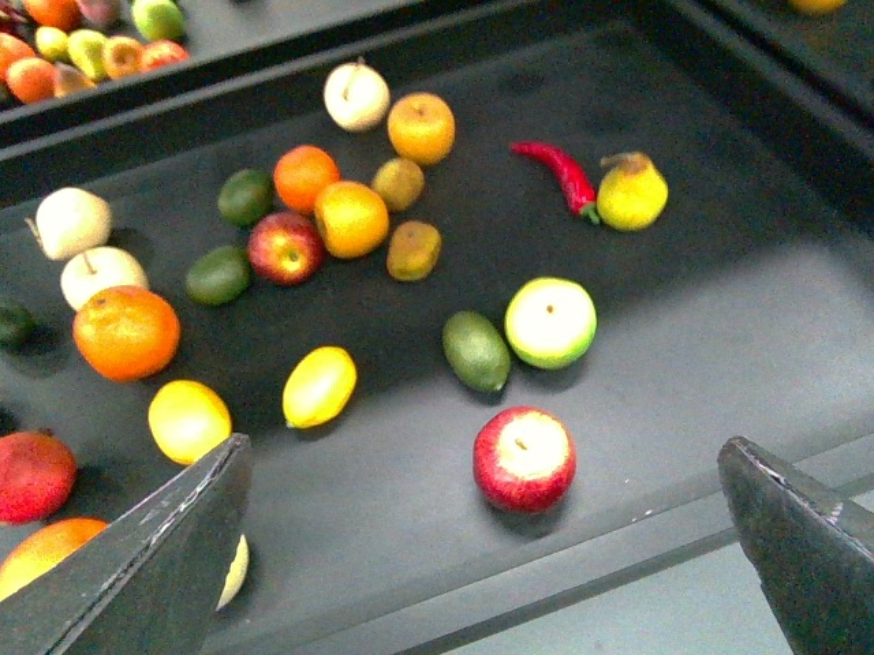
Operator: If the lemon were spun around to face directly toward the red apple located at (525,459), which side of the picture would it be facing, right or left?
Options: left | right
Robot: right
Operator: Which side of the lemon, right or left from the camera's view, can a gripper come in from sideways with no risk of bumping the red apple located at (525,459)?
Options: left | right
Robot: left
